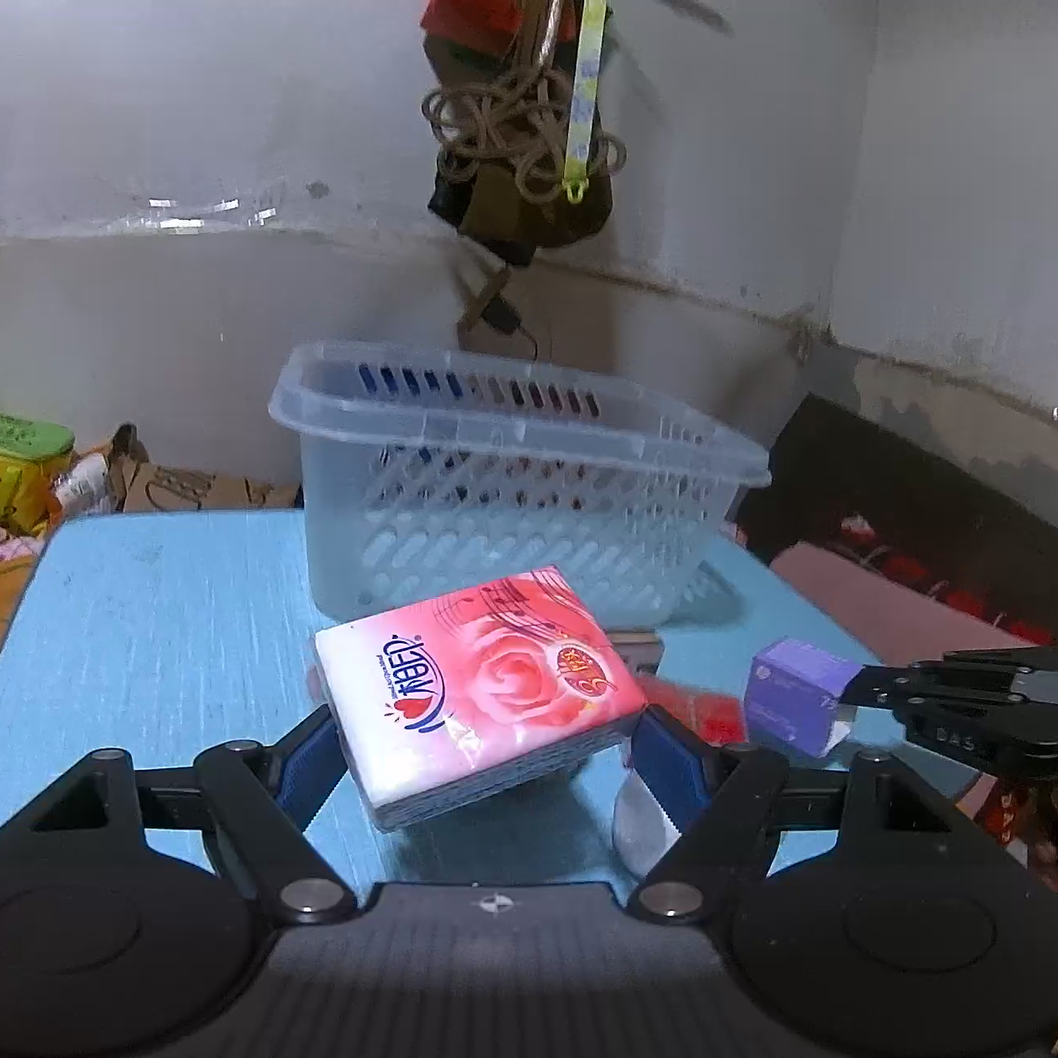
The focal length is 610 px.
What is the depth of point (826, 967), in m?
0.04
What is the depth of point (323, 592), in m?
0.32
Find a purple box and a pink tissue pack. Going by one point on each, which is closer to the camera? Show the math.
Purple box: pixel (790, 714), depth ≈ 26.0 cm
Pink tissue pack: pixel (460, 696), depth ≈ 13.5 cm
Comparison: 13.5 < 26.0
Answer: pink tissue pack
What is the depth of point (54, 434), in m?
0.82
